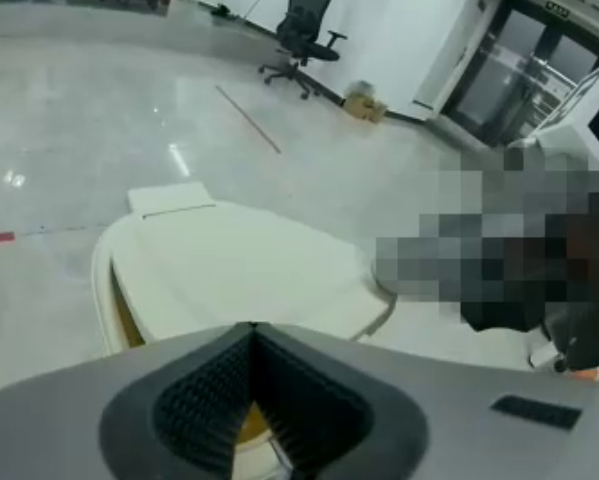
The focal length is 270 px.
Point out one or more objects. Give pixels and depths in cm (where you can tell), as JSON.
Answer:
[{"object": "trash bin", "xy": [105, 286], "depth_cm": 20.1}, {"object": "lid", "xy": [249, 268]}]

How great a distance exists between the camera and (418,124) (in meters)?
3.839

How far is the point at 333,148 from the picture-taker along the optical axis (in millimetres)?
1690

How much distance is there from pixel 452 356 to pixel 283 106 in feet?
6.026

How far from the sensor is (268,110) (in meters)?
1.704

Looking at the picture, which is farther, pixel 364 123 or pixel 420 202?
pixel 364 123

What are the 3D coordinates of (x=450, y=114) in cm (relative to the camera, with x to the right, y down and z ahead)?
(254.1, -194.8, 396.1)

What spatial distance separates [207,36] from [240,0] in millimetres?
2036

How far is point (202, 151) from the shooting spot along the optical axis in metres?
1.059

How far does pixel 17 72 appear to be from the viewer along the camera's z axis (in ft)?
2.700

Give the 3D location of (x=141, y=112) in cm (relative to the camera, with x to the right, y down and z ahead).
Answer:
(-75.6, -61.0, 106.5)

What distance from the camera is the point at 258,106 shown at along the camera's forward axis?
1.684 meters

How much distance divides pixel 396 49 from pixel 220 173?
2611 millimetres

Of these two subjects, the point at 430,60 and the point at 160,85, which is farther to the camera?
the point at 430,60

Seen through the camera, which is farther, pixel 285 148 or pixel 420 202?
pixel 420 202

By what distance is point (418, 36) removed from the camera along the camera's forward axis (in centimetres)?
244.3

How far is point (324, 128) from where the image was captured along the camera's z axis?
1899mm

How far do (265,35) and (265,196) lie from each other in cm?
296.8
